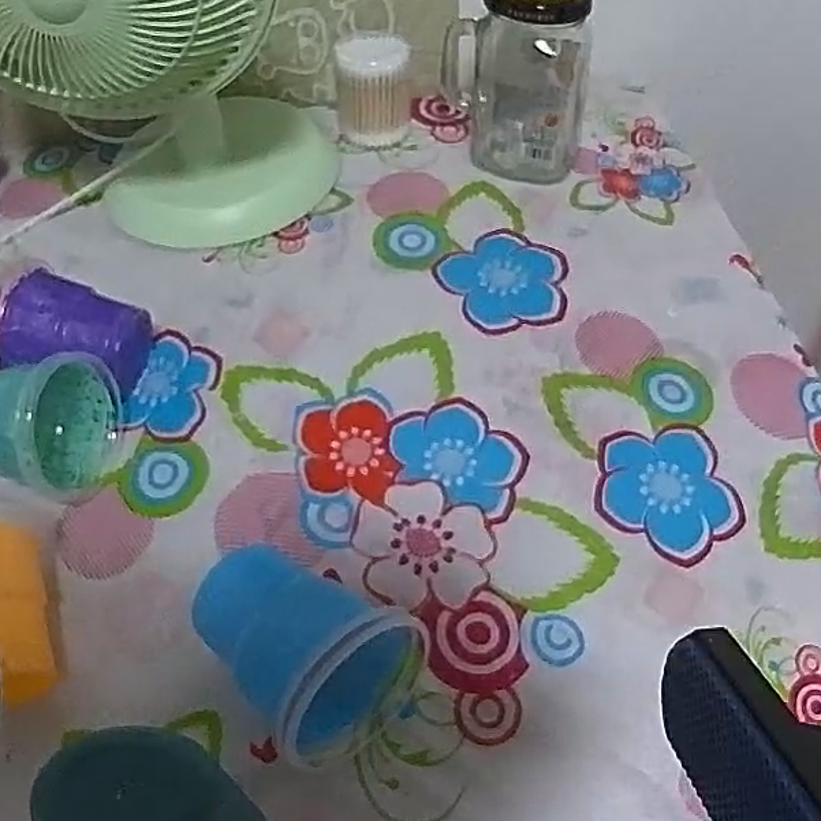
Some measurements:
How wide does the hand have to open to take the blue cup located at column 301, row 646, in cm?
~5.7 centimeters
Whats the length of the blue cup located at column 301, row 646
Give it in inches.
~3.5 inches
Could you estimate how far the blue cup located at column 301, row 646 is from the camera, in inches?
~11.8 inches
